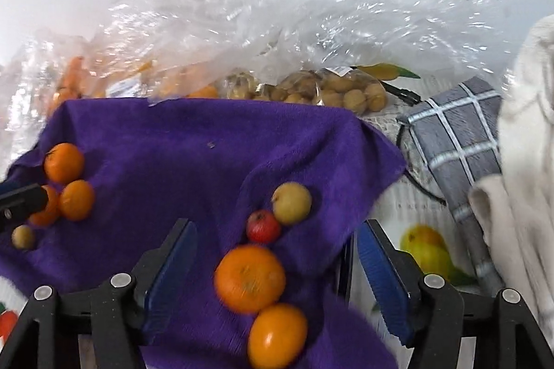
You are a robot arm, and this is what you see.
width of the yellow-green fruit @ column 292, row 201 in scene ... 26 mm
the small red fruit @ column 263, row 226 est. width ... 22 mm
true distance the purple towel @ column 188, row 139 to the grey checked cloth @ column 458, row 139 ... 231 mm
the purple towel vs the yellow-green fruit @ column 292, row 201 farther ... the purple towel
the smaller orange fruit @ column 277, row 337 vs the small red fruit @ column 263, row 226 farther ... the small red fruit
